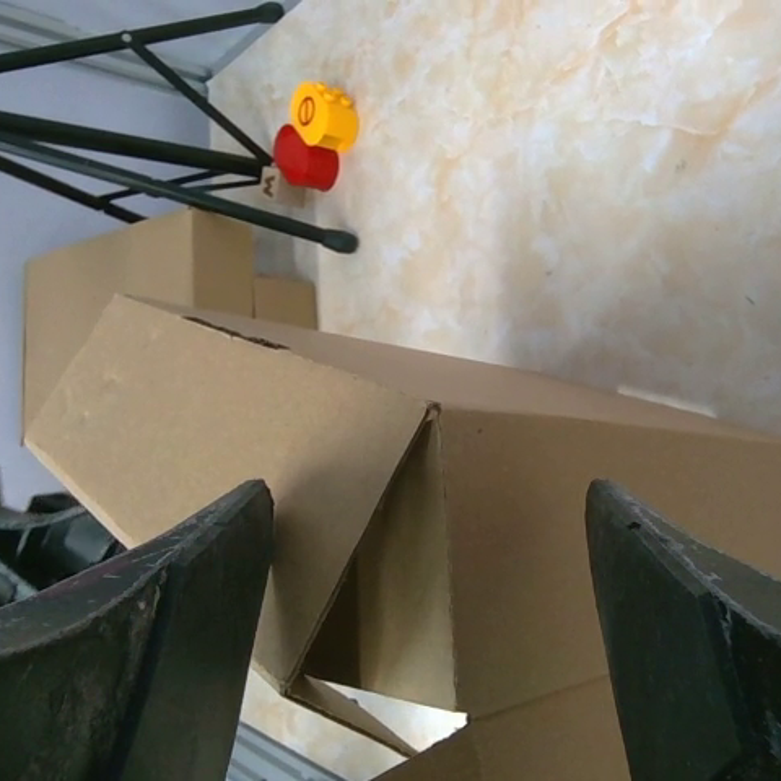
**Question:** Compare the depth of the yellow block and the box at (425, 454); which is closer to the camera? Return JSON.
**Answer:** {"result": "box"}

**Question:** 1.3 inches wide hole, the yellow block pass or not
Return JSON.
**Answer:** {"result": false}

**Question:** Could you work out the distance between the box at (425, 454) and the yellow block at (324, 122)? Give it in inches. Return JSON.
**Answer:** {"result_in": 19.2}

